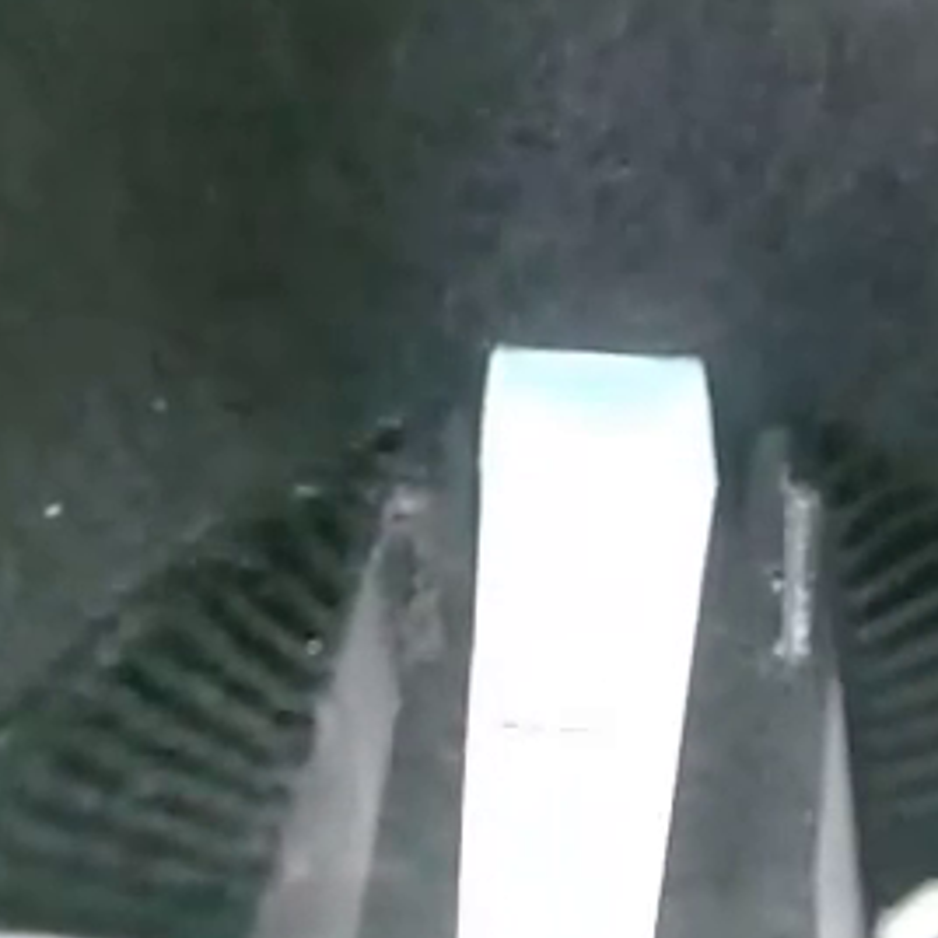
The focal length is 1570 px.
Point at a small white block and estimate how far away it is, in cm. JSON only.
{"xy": [575, 754], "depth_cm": 12.9}
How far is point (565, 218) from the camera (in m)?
0.12
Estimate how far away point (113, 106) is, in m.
0.11
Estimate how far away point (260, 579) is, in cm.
10.8
